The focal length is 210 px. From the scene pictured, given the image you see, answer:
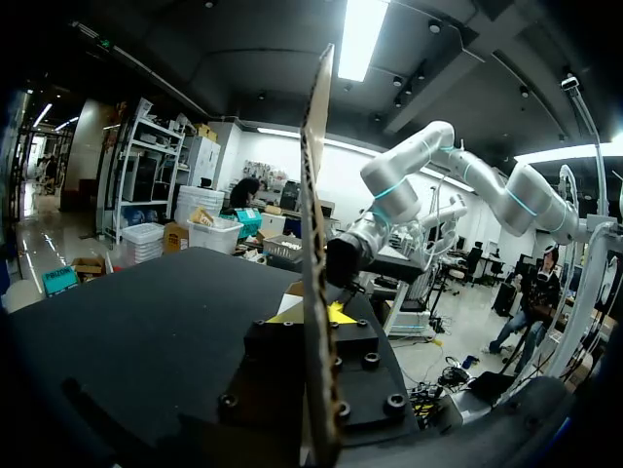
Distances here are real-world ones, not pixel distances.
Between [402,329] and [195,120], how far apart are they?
19.181 ft

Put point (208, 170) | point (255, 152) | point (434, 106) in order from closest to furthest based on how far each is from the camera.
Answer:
point (434, 106) → point (208, 170) → point (255, 152)

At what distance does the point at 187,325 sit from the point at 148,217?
10.652ft

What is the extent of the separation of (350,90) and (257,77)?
1896 mm

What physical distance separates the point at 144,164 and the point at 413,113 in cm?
442.3

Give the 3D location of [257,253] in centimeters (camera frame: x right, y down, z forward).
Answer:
(-39.9, 17.1, 142.8)

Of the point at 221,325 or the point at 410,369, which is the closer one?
the point at 221,325

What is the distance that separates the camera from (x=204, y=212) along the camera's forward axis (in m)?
1.201

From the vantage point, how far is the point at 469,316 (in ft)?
7.610

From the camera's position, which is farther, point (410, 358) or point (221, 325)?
point (410, 358)

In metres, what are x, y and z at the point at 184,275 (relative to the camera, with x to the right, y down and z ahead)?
(-0.347, 0.125, 0.466)

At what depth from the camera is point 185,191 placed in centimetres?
167.0

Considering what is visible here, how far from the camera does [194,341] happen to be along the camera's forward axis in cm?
25.8

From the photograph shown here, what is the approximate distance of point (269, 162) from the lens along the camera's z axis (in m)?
4.968

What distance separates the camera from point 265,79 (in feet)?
10.867

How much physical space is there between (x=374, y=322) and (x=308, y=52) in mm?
3488

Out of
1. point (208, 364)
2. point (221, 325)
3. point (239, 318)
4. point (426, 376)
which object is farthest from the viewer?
point (426, 376)

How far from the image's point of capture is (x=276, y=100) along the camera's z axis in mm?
4266

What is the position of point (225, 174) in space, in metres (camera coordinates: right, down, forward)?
(-2.138, -1.338, 4.564)

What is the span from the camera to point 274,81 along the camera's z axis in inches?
132.85

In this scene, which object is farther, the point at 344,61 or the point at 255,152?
the point at 255,152

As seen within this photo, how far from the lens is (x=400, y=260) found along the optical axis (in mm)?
1382

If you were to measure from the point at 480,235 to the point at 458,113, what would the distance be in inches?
157.17
